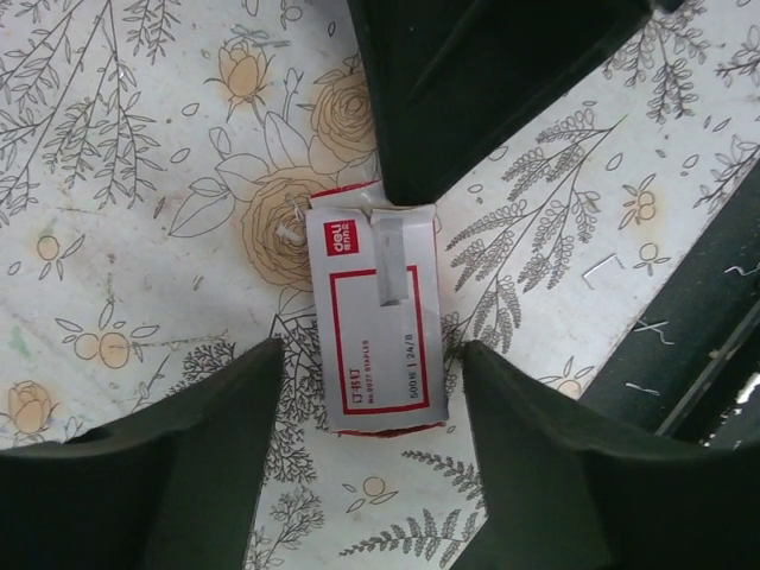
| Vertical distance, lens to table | 0.152 m. |
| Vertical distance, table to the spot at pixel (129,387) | 0.000 m. |
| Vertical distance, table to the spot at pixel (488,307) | 0.000 m. |
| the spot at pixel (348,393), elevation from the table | 0.019 m. |
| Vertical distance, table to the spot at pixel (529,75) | 0.050 m. |
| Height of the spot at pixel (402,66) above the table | 0.038 m. |
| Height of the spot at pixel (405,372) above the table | 0.020 m. |
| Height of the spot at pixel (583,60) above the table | 0.064 m. |
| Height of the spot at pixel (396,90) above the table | 0.034 m. |
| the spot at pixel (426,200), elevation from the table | 0.017 m. |
